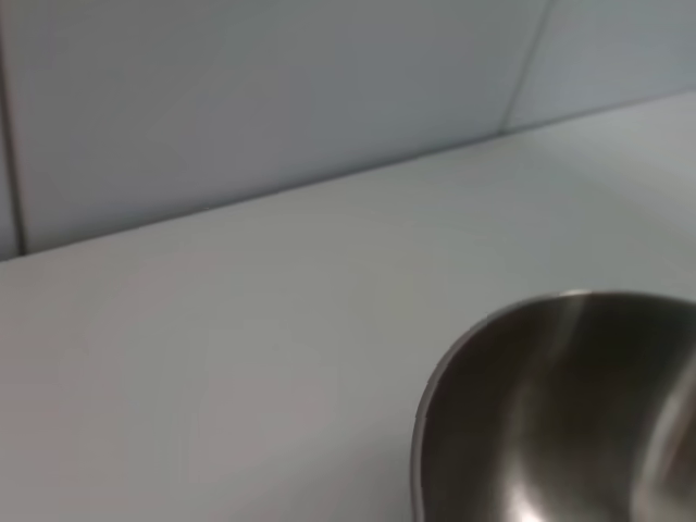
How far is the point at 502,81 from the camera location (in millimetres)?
536

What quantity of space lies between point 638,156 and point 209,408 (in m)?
0.46

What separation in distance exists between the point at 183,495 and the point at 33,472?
0.194 feet

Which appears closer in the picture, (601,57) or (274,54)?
(274,54)

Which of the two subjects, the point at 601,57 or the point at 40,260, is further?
the point at 601,57

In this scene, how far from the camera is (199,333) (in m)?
0.34

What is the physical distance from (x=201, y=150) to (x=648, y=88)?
1.670ft

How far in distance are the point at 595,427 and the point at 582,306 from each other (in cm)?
5.5

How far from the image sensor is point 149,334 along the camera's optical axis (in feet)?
1.08

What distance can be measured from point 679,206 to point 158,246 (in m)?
0.40

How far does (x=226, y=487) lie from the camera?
0.27m

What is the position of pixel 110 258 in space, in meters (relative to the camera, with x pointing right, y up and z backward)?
(-0.127, 0.003, -0.369)

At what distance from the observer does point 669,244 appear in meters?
0.48

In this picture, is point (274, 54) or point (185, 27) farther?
point (274, 54)

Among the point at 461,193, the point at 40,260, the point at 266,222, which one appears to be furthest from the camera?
the point at 461,193

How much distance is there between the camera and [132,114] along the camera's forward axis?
357 millimetres

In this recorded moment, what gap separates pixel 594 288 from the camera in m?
0.42

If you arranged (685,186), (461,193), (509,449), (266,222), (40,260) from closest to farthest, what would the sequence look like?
1. (509,449)
2. (40,260)
3. (266,222)
4. (461,193)
5. (685,186)

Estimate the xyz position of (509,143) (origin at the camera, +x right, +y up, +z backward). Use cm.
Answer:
(14.3, 10.3, -56.5)

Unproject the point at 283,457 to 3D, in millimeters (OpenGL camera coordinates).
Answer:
(-25, -83, -287)

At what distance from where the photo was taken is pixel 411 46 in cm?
45.1

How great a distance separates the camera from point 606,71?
621mm

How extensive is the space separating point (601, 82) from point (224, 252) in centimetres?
42.9
